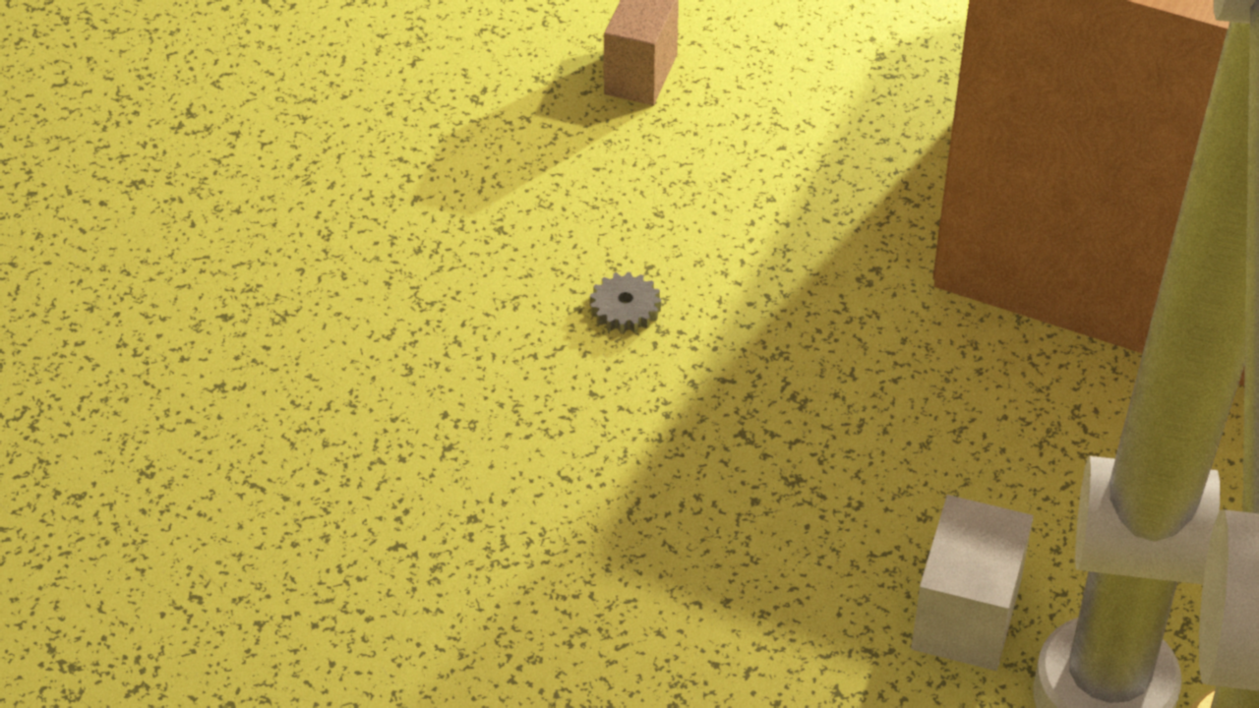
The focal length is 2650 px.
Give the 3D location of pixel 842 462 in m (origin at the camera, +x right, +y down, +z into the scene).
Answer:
(0.146, 0.075, 1.821)

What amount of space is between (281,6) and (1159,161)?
75.1cm

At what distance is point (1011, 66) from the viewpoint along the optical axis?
1.751m

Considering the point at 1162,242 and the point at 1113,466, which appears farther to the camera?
the point at 1162,242

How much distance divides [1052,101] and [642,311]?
0.335m

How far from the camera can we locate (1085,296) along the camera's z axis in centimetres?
187.2

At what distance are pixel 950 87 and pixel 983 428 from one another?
348 mm

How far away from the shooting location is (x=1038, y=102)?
1.764 m

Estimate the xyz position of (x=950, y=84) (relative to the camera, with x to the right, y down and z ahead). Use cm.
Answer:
(25.1, -21.1, 207.5)

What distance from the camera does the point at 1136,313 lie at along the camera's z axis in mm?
1863

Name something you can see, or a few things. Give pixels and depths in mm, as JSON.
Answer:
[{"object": "gear", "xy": [629, 312], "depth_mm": 1899}, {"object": "box", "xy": [640, 48], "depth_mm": 2017}]

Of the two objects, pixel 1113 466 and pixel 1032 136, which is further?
pixel 1032 136

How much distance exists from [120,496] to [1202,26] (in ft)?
2.556

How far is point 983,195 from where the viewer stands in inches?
72.64

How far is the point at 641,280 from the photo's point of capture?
6.299 feet

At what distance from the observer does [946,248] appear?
1897 mm

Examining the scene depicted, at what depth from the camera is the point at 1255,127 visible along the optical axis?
109.6 centimetres

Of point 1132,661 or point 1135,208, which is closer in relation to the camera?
point 1132,661
